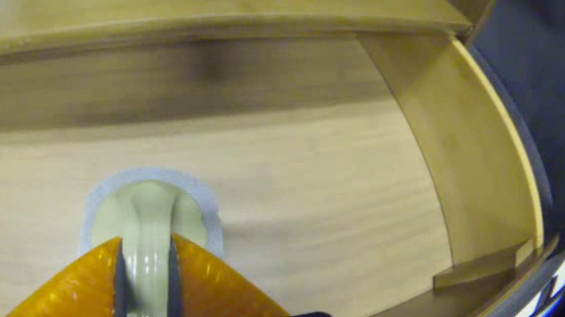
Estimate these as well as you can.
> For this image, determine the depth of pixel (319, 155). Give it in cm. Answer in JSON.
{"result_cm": 27.0}
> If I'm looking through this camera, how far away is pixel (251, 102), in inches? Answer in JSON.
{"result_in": 11.0}
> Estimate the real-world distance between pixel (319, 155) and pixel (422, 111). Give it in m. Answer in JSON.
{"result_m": 0.121}
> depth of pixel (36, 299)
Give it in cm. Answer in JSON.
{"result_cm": 7.6}
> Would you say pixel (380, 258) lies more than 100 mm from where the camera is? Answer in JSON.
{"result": true}
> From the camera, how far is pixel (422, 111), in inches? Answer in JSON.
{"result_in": 11.6}
